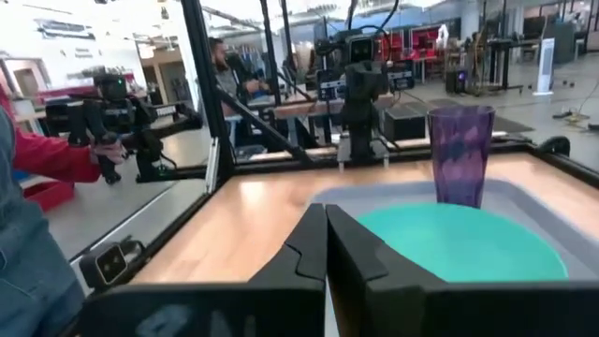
1. How long would a straight line from the spot at pixel <502, 60> to the spot at pixel <103, 32> be (meters)?
6.2m
2. How far does the camera sit from the spot at pixel <103, 32> (meters)?
4.3m
3. how much behind the spot at pixel <355, 320> is the spot at pixel <109, 15>
I need it in meters.
4.3m
4. Tell me the distance from the viewpoint to the spot at pixel <555, 240>. I need it in meters.
0.4m
5. So how far is the spot at pixel <109, 15> from the spot at pixel <576, 103> (meters)?
6.7m
6. Measure how far the spot at pixel <555, 240> and the spot at pixel <355, 320> are from each other. I need it in meters.
0.5m
7. The spot at pixel <502, 60> and the spot at pixel <23, 39>: which of them is farther from the lens?
the spot at pixel <502, 60>
8. What is the depth value of the spot at pixel <576, 103> (meters)?
4.2m
